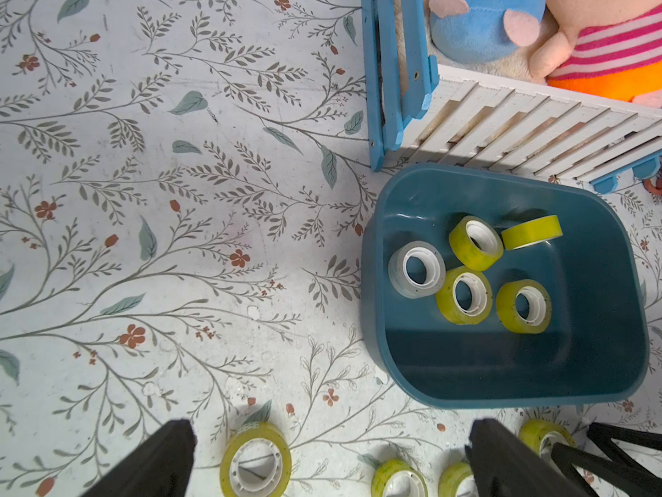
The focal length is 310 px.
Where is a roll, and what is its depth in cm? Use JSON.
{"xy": [417, 249], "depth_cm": 27.6}
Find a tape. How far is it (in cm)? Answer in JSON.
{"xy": [256, 463], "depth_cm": 22.6}
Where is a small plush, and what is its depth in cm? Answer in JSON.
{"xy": [485, 21], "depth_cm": 23.7}
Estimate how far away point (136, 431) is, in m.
0.210
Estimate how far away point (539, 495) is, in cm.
6.8
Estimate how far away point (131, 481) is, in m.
0.069
